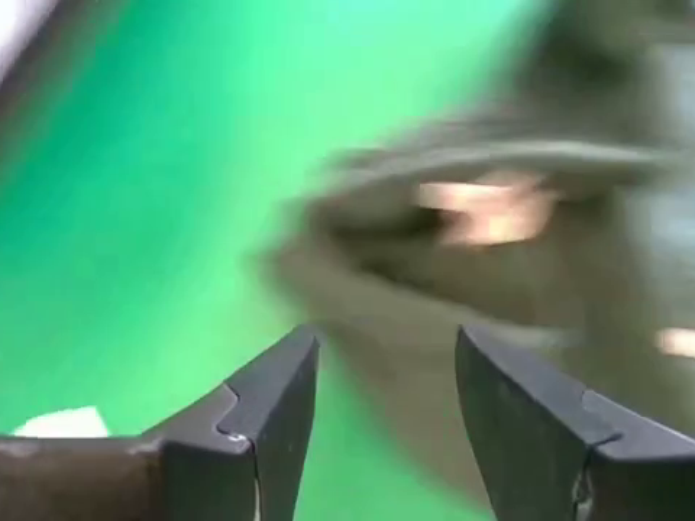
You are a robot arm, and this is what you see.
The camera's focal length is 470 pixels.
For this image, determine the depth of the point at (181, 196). 10.2 inches
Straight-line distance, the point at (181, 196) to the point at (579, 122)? 9.2 inches
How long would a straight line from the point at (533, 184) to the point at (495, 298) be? 2.6 inches
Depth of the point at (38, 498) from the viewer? 1.4 inches
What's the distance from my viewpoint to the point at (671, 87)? 11.4 inches
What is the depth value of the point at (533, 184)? 9.9 inches
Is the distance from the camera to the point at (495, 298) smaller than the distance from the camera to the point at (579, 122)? Yes
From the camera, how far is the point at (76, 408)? 8.9 inches
